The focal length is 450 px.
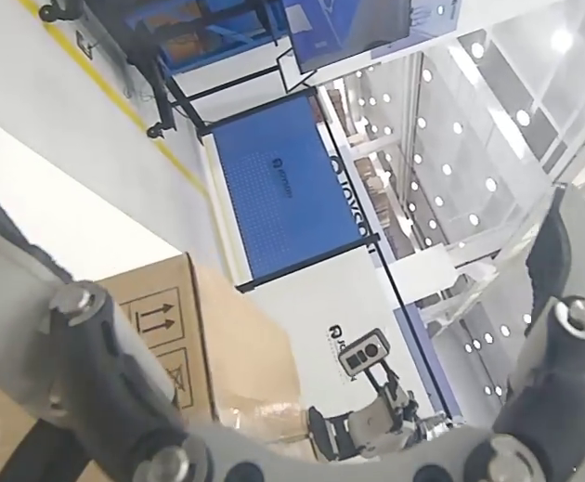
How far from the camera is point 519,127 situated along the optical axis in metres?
5.409

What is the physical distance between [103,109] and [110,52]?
0.543 meters

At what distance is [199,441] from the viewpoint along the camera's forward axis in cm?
6.9

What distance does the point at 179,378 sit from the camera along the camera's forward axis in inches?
10.83

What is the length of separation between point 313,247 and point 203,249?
0.834m

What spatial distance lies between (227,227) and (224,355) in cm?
345.4

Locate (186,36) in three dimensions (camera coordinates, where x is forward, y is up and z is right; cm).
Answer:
(300.8, 141.5, -75.2)

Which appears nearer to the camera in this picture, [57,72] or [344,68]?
[57,72]

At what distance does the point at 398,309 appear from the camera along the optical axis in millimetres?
3212

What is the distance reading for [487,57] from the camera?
516.6 centimetres

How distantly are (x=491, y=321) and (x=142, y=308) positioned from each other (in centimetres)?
767.7

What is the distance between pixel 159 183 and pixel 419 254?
4038 mm

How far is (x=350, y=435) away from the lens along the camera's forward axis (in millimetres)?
551

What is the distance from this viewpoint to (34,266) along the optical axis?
8.9 centimetres

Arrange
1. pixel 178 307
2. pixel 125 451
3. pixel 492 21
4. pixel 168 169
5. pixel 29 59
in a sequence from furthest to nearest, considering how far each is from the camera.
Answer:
pixel 492 21 → pixel 168 169 → pixel 29 59 → pixel 178 307 → pixel 125 451

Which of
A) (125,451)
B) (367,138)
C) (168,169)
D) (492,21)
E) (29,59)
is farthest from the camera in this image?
(367,138)

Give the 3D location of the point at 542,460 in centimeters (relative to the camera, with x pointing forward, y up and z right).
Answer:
(6.3, -3.1, 3.5)

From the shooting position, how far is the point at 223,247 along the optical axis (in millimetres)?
3660

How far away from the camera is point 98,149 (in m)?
2.115

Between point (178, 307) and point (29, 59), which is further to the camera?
point (29, 59)

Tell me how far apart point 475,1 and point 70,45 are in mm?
3008

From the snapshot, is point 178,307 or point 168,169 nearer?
point 178,307

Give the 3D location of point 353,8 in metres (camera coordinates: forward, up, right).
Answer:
(2.490, 1.391, 0.356)
